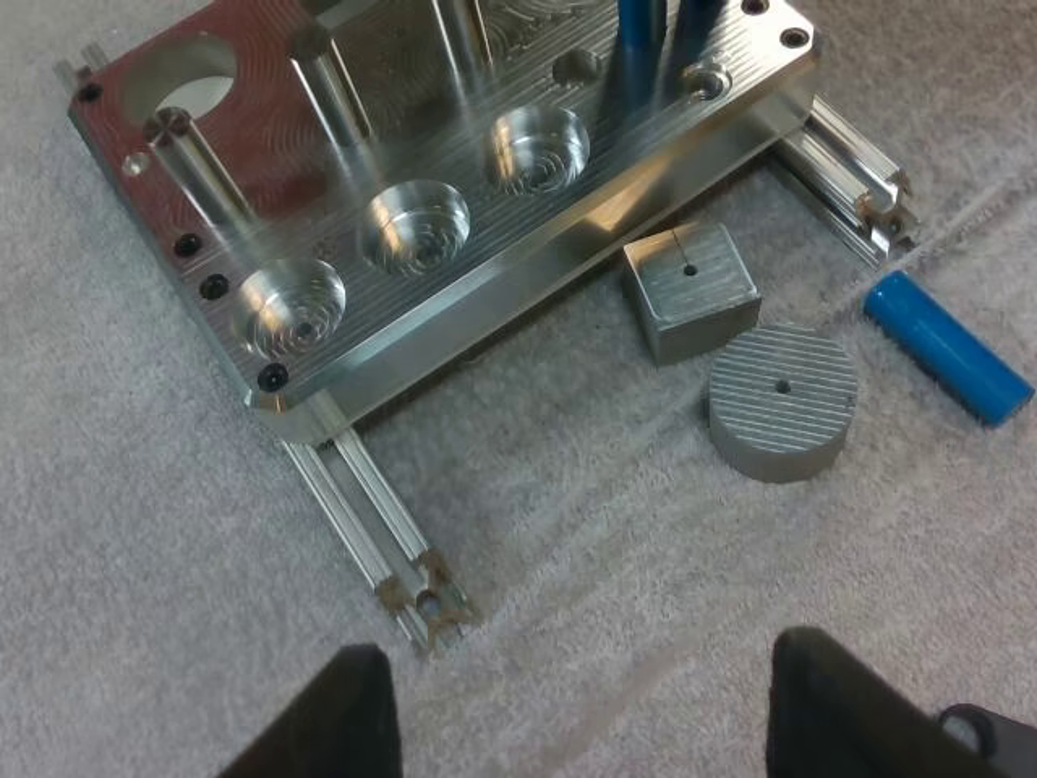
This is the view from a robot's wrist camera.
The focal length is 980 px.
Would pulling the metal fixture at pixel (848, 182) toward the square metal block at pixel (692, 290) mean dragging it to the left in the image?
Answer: yes
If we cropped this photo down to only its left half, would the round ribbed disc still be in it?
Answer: no
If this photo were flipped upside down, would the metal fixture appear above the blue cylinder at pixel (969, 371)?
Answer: no
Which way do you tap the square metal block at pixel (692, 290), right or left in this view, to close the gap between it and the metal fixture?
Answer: right
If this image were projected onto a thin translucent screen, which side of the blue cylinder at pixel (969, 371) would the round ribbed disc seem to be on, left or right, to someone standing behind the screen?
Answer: right
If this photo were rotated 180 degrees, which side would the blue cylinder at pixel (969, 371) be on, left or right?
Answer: left
